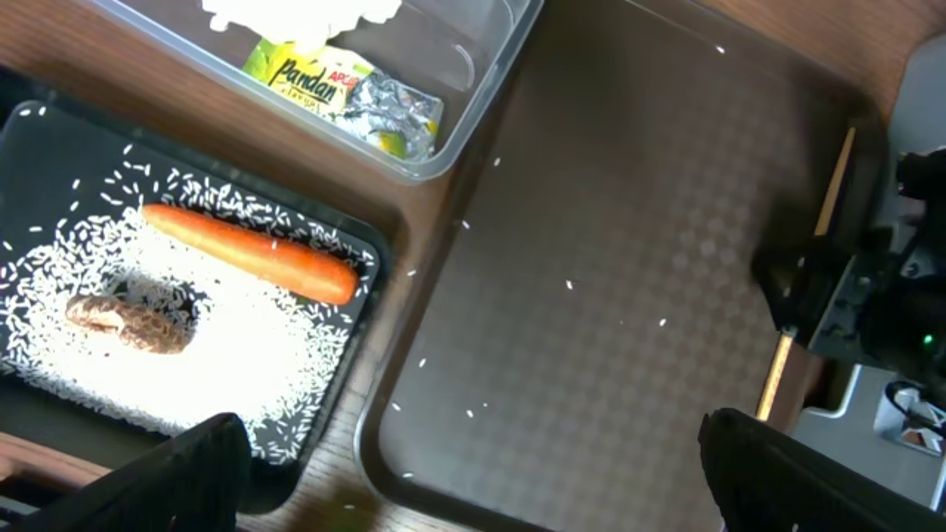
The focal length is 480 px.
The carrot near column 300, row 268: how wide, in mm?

23mm

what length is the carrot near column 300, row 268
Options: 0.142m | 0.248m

0.142m

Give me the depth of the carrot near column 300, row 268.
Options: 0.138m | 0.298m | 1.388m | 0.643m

0.298m

